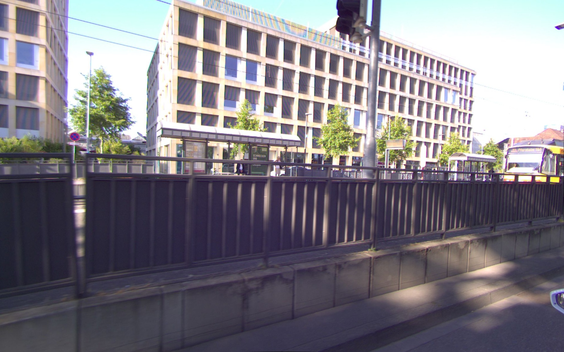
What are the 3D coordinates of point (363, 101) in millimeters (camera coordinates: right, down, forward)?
(1003, -931, 3638)

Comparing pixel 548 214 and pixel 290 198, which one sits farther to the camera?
pixel 548 214

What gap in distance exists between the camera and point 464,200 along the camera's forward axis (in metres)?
4.44

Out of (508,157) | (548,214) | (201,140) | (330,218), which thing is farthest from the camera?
(508,157)

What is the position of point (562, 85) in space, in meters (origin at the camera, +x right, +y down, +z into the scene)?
(6.88, -2.20, 7.13)

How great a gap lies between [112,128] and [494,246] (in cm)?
2592

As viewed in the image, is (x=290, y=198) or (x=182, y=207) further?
(x=290, y=198)

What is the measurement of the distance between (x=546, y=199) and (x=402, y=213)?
460cm

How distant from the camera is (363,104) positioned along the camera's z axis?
11.7 feet

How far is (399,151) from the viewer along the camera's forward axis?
142 feet

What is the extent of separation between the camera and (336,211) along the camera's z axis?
125 inches

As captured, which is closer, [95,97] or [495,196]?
[495,196]

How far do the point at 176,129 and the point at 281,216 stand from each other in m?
13.5

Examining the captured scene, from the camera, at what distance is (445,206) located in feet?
13.7

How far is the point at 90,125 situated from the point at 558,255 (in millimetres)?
29769

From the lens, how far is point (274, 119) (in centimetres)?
3974

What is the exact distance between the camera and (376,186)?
342cm

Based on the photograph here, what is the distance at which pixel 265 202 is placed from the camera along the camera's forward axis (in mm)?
2657

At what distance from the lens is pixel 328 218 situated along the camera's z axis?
303 centimetres

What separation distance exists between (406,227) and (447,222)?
0.98 m

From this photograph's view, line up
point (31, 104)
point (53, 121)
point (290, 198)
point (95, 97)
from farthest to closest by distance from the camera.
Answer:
point (53, 121) > point (31, 104) > point (95, 97) > point (290, 198)

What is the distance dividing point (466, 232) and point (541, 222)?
8.62ft

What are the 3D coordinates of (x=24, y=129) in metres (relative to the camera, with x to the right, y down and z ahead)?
(-31.33, -5.65, 34.94)
